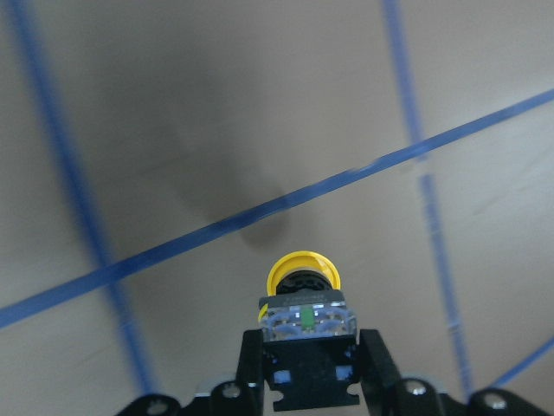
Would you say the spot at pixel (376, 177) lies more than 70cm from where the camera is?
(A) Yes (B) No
B
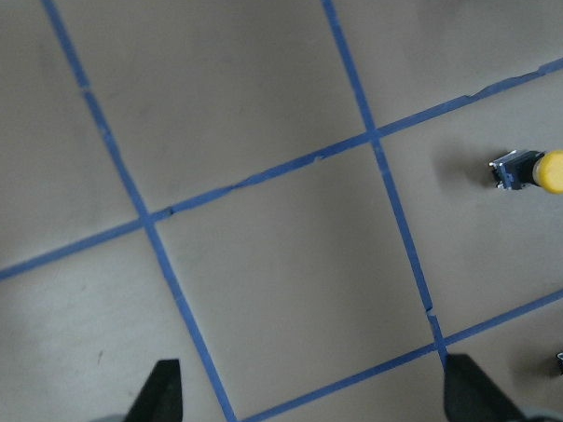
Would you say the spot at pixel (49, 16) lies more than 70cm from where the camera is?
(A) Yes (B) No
B
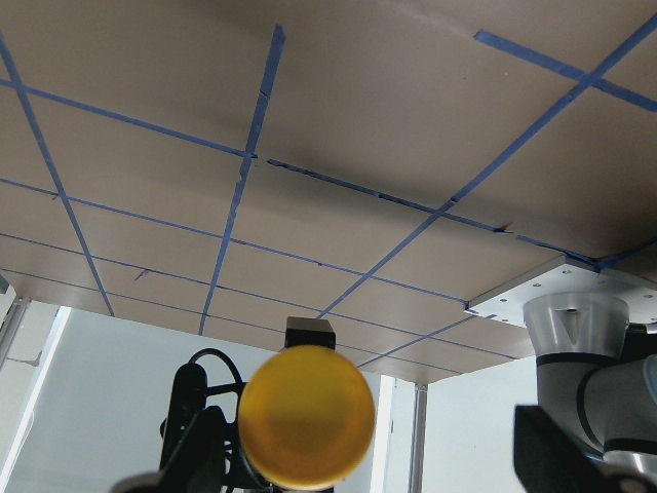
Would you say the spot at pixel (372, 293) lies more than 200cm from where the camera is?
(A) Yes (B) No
B
